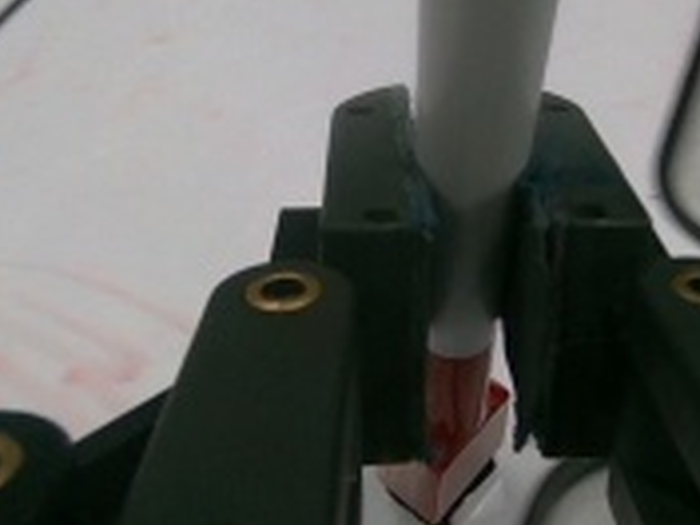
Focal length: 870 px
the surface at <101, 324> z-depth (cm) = 15.8
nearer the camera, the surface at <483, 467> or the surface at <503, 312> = surface at <503, 312>
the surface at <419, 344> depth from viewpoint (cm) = 8.4
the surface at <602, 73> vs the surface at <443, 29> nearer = surface at <443, 29>
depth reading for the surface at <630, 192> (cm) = 8.6
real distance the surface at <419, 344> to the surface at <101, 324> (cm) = 9.0
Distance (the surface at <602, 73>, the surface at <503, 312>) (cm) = 9.5
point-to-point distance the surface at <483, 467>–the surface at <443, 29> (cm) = 7.4
